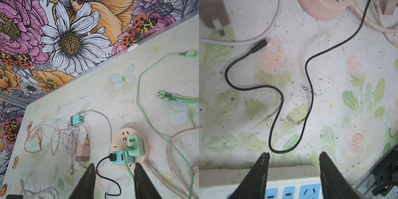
Please say whether the teal charger at 119,159 lies to the right of the robot's hand. Answer yes or no.
=> yes
How far ahead along the tool axis is the round pink socket hub at 117,139 from the TCP? Use centimetres.
=> 17.9
The green charger at 135,144 sits on which side of the fingers, left or right?
=> right
Is the gripper more to the left than the round pink socket hub at 117,139 is? Answer yes or no.
=> yes
